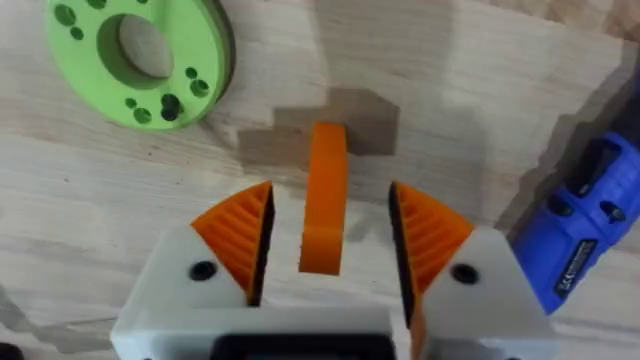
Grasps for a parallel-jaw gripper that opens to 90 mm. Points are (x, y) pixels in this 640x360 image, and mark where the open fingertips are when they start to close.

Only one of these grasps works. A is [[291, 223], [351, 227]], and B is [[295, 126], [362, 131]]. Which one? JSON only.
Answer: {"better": "A", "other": "misses"}

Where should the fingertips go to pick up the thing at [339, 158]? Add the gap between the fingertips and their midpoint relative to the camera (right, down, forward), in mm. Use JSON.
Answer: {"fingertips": [[283, 198], [365, 206]], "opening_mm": 42, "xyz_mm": [0, 14, 185]}

